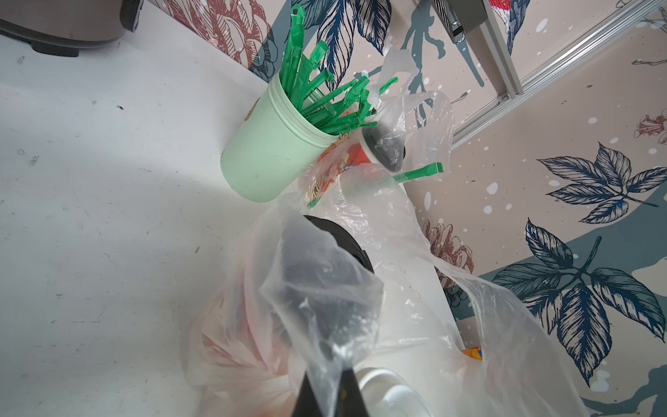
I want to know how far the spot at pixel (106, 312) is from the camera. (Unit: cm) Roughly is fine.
Approximately 20 centimeters
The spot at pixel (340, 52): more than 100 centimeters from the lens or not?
No
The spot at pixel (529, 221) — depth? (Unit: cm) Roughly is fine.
Approximately 65 centimeters
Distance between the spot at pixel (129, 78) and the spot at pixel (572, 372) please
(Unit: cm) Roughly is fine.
Approximately 94 centimeters
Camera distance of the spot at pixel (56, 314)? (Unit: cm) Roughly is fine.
Approximately 18 centimeters
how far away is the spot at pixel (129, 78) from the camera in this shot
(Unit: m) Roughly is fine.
Approximately 0.32 meters
